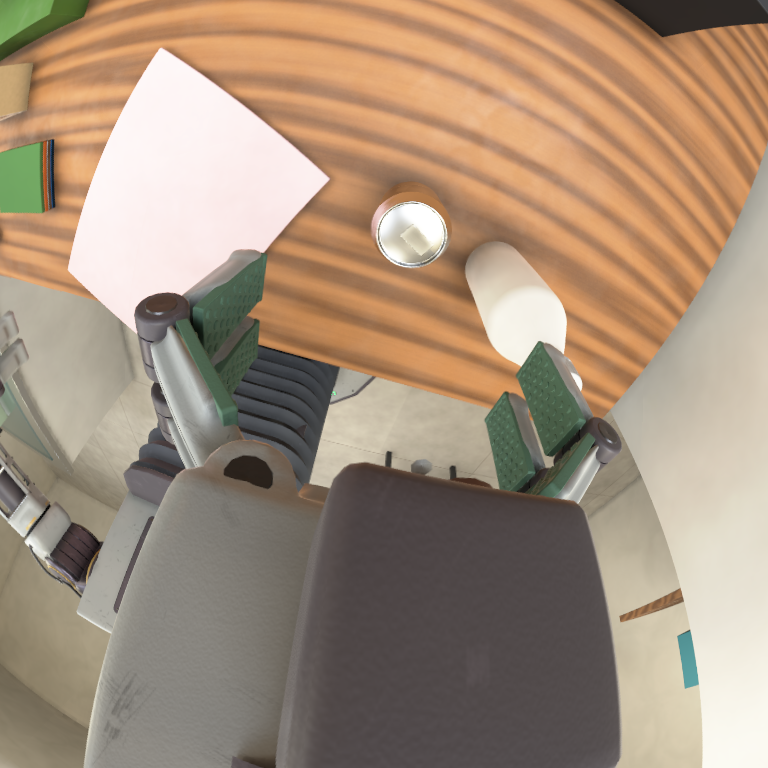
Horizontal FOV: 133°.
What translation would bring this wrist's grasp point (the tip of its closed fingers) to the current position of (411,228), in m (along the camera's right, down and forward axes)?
(0.018, -0.103, 0.097)

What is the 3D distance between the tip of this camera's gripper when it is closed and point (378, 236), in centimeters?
14.3

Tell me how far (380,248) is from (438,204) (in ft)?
0.19

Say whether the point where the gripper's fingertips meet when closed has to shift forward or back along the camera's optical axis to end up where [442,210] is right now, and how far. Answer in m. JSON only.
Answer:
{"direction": "forward", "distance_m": 0.094}

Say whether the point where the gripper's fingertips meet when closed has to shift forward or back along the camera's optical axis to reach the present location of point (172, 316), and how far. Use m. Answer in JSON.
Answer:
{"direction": "back", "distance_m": 0.065}

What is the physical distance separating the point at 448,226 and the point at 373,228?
59 mm

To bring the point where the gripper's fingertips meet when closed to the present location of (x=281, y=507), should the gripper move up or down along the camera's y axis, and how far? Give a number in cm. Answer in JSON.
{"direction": "down", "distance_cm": 3.4}

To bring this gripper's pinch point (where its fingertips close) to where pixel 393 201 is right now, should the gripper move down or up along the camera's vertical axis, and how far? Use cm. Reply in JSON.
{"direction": "up", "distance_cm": 12.3}

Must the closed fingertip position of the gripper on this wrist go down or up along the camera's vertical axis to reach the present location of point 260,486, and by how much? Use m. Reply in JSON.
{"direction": "down", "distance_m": 0.032}

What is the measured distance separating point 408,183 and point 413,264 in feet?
0.33

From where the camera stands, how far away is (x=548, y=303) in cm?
22.9

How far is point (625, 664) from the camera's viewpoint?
4.171 ft

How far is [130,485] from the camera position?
1.405ft

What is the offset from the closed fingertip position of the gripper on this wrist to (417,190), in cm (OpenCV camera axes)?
(2.4, -14.0, 9.9)

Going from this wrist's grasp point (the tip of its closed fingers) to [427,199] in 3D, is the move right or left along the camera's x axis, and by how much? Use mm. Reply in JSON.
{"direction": "right", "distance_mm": 30}

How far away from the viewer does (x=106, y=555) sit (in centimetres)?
35.6

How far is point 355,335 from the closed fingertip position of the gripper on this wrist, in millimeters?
311

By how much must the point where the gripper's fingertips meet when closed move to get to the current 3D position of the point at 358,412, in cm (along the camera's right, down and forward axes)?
(-13.1, 15.9, 151.6)

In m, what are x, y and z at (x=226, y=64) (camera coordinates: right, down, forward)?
(-0.172, -0.349, 0.209)

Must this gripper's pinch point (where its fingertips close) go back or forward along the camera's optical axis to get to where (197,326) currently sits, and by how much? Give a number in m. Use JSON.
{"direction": "back", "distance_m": 0.055}
